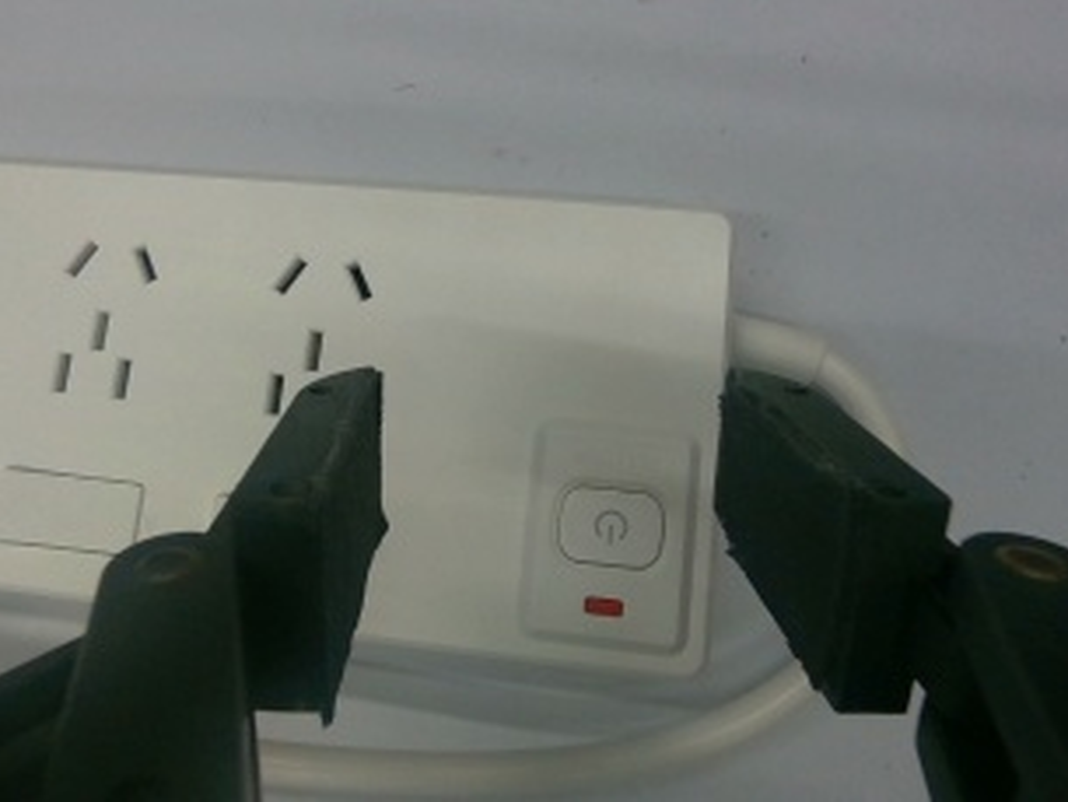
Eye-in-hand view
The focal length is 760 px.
Question: If the white power button seen at (611,516) started tipping sideways toward the power strip, which side of the white power button seen at (611,516), right or left as the camera sees it, would need a brace?
(A) right
(B) left
Answer: B

Question: If paper is unrolled rightward across the image from beyond both, which of the power strip or the white power button seen at (611,516) vanishes under it first?
(A) the power strip
(B) the white power button
Answer: A

Question: With y measured upward from the image's bottom edge, is the y of the white power button seen at (611,516) less than the y of the power strip?
(A) no
(B) yes
Answer: B

